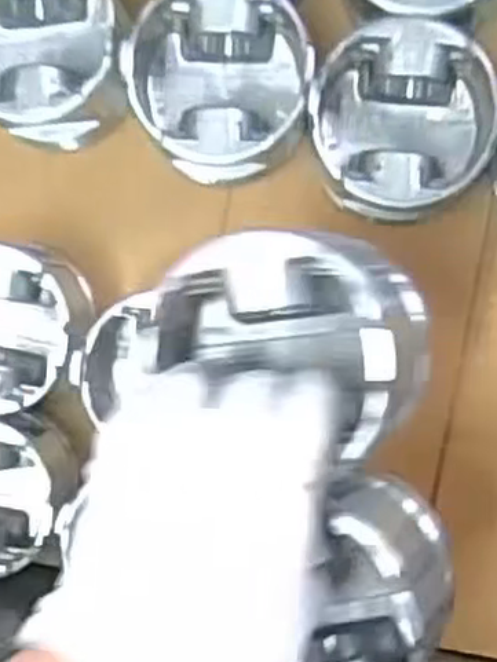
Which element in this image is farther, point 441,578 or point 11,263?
point 11,263

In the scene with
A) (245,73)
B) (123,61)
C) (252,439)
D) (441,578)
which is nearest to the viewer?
(252,439)

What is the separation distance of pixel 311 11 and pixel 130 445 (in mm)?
370

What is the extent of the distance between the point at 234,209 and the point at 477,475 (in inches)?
9.21

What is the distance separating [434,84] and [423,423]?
0.206 meters

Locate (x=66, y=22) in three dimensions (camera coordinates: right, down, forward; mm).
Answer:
(-108, -182, 597)

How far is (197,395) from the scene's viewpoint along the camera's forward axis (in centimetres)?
34.0

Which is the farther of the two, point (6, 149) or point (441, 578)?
point (6, 149)

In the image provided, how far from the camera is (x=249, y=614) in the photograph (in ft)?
1.035

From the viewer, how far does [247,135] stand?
0.558 meters

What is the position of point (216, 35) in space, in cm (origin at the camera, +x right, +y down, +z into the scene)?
(-1.8, -16.4, 56.2)

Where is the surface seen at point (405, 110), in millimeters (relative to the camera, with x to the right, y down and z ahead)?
(93, -129, 590)

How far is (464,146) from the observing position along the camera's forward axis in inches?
22.74

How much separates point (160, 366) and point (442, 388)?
0.938 feet

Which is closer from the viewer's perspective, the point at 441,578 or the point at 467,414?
the point at 441,578

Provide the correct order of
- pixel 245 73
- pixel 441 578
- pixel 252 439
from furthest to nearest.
pixel 245 73, pixel 441 578, pixel 252 439

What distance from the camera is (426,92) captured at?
0.563m

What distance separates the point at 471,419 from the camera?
626 mm

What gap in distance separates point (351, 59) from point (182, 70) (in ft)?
0.328

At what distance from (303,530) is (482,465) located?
33.6 centimetres

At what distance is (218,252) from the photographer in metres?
0.379

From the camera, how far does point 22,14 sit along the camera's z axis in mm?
584

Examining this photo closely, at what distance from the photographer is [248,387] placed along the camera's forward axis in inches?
13.78
